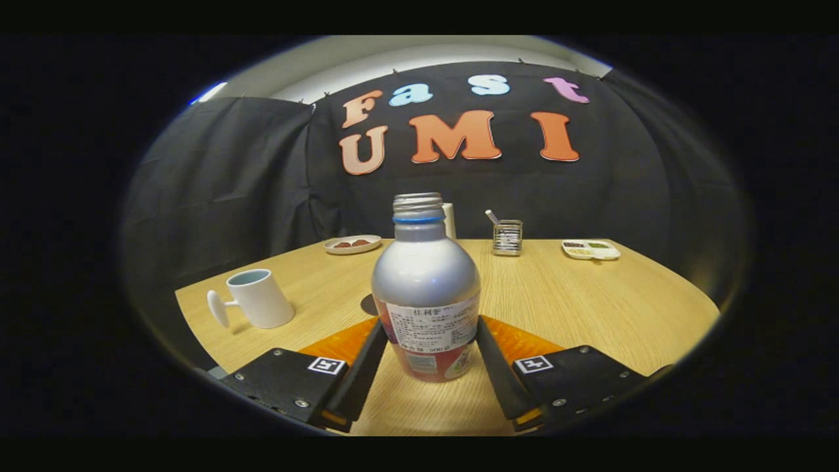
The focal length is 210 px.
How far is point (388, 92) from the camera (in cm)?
75.8
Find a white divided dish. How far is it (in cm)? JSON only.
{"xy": [590, 250], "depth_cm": 45.5}
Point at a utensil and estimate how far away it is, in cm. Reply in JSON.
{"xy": [507, 236], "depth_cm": 53.0}
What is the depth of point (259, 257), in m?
0.788
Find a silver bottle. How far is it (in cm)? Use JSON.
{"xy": [427, 276], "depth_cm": 10.3}
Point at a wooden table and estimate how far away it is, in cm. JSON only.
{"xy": [589, 301], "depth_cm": 24.9}
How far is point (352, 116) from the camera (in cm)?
86.8
